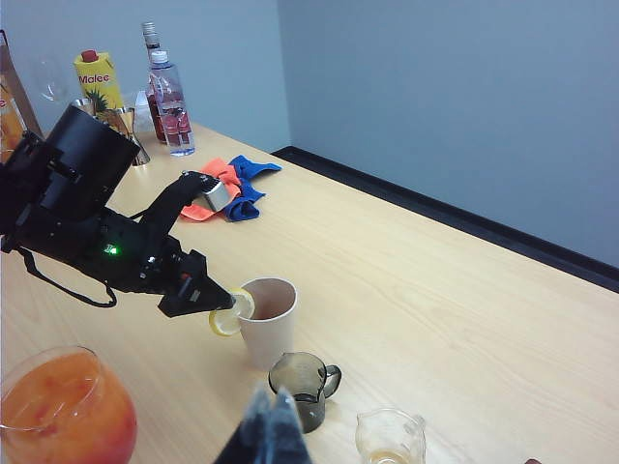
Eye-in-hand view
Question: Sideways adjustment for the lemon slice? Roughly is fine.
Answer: Seen from the wrist camera, the lemon slice is offset from the fingertips by 95mm left.

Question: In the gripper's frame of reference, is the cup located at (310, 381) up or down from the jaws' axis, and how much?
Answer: The TCP, moving up or down in the gripper's own frame to center on the cup located at (310, 381), needs to go 308mm down.

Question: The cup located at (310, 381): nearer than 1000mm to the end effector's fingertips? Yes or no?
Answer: yes

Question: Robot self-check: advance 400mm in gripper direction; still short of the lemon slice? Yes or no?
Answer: no

